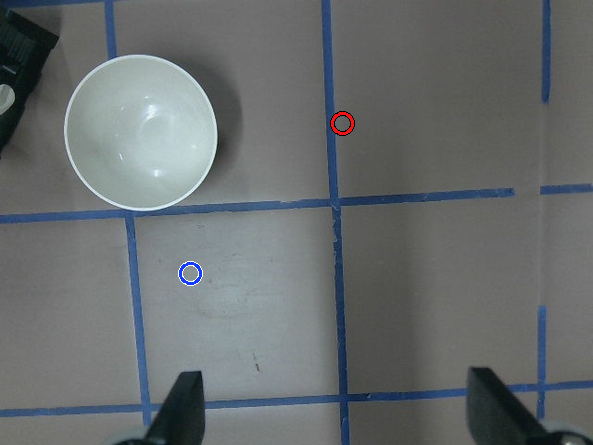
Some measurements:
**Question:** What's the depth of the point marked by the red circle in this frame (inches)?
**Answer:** 19.1

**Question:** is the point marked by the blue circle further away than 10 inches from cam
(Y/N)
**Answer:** Y

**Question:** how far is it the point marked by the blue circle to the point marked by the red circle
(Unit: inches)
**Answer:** 9.8

